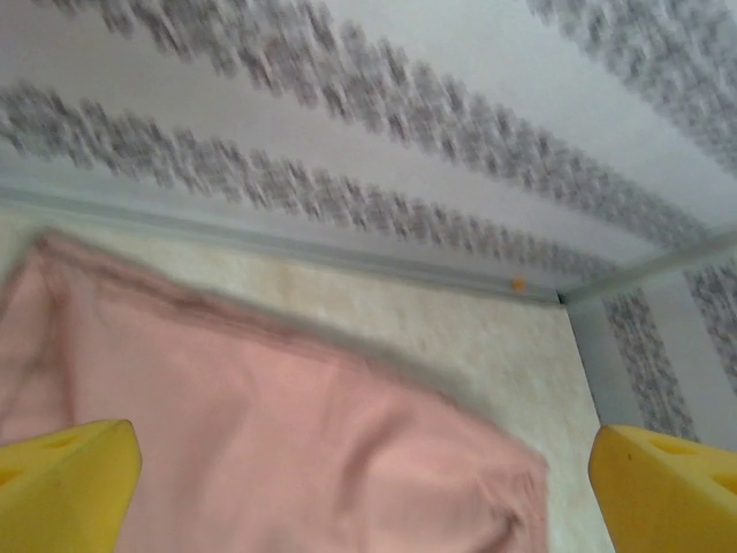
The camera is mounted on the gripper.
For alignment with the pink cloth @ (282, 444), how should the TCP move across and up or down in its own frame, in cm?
6.8 cm to the left, then 21.6 cm down
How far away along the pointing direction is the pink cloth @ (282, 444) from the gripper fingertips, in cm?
Roughly 20.9 cm
